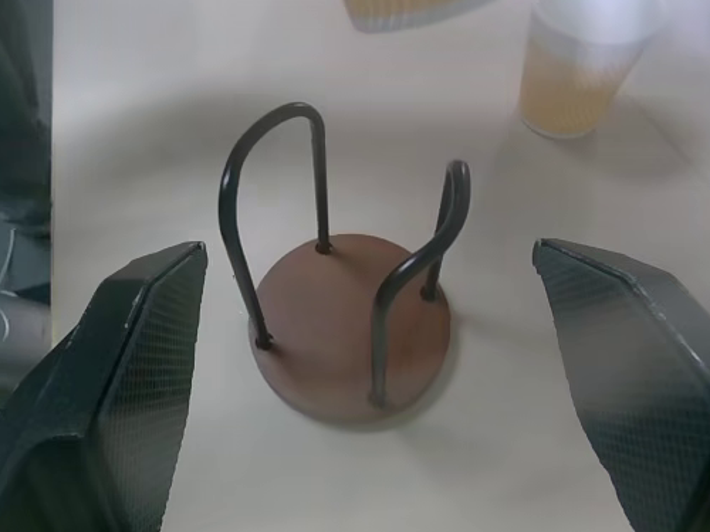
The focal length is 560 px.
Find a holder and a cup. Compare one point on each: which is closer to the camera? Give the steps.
Holder: at (332, 298), depth ≈ 29.0 cm
Cup: at (595, 19), depth ≈ 33.0 cm
Compare the depths: 29.0 < 33.0
Closer: holder
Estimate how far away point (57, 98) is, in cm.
40.3
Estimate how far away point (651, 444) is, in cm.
6.9
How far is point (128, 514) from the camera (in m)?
0.065
